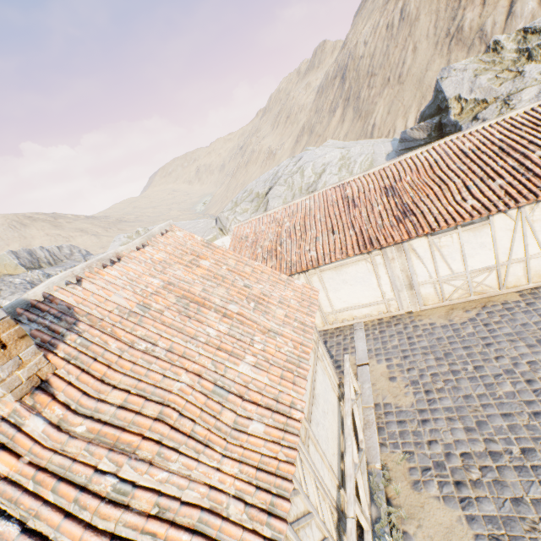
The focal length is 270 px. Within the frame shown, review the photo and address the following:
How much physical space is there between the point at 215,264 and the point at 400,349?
600 centimetres

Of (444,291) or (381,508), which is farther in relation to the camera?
(444,291)

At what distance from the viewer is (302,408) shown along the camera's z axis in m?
4.05

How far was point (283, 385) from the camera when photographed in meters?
4.21

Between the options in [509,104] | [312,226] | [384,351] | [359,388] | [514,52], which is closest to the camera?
[359,388]

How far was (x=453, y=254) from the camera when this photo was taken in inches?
321

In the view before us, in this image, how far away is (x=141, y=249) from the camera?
582 cm

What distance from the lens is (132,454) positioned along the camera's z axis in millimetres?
2855

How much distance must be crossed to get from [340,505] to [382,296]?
6.23 m

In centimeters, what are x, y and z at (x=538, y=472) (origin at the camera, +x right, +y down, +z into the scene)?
(451, 341, 456)

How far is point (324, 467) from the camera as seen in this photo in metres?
4.48

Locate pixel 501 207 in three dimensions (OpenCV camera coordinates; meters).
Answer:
(5.64, -1.54, 6.60)

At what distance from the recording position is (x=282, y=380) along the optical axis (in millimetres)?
4238

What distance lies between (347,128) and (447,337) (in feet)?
154

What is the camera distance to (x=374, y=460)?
5.70m

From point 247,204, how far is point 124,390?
1984 cm

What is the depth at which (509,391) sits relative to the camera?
5.84m

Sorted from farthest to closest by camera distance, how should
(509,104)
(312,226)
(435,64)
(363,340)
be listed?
(435,64) > (509,104) > (312,226) > (363,340)

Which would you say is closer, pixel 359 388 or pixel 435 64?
pixel 359 388

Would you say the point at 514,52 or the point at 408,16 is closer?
the point at 514,52

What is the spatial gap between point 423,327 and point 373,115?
4080cm

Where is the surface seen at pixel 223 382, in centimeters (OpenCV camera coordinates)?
(-68, 162, 392)

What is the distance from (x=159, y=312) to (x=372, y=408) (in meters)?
5.62
